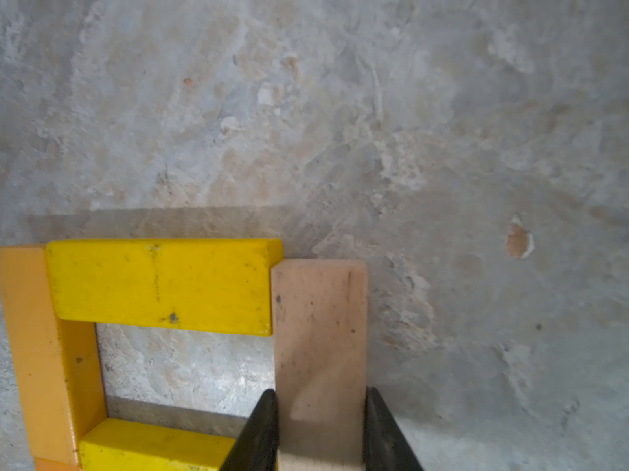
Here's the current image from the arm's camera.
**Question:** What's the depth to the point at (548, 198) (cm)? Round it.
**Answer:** about 8 centimeters

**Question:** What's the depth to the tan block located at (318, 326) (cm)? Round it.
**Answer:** about 8 centimeters

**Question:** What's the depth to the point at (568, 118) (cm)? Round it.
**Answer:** about 8 centimeters

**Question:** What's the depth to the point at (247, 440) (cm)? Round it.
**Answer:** about 7 centimeters

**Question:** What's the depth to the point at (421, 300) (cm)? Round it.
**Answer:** about 9 centimeters

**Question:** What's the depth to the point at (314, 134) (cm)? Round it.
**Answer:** about 9 centimeters

